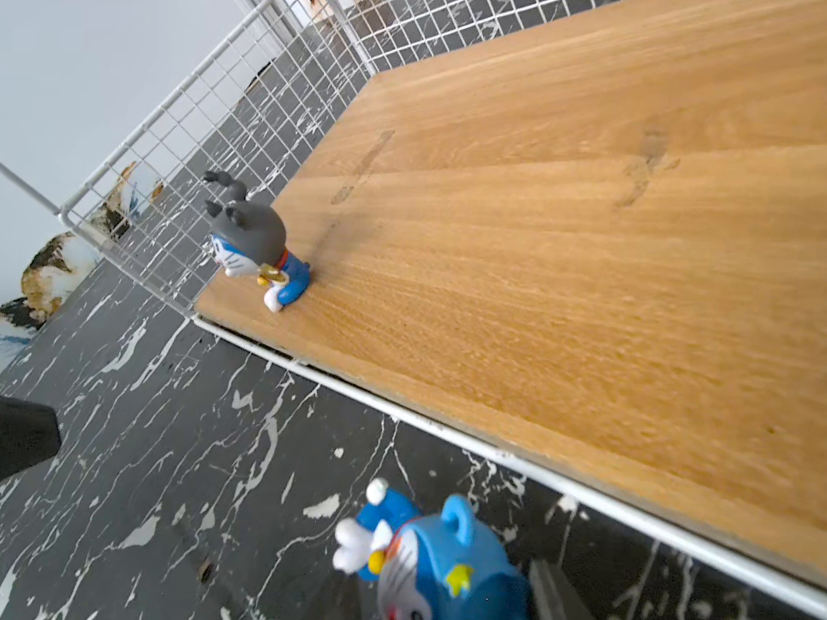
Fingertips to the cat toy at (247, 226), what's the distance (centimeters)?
13.9 cm.

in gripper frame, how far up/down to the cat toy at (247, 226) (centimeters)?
Up: 3.9 cm.

